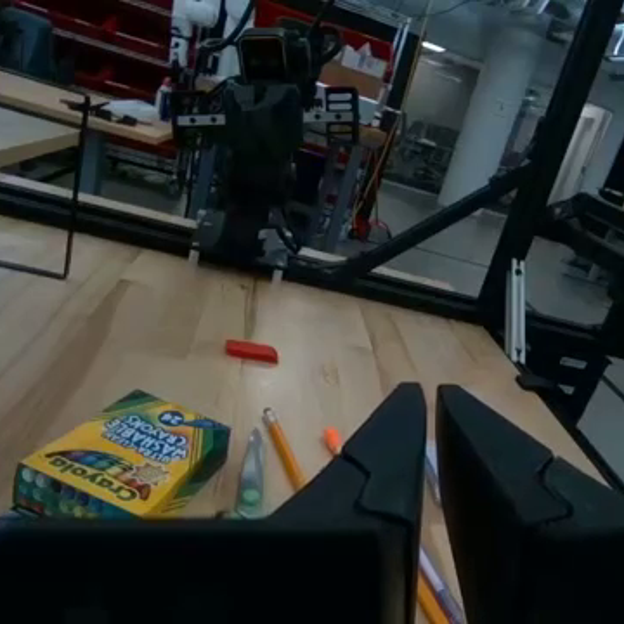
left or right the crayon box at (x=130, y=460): left
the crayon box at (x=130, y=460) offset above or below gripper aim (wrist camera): down 13 cm
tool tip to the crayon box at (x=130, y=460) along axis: 18 cm
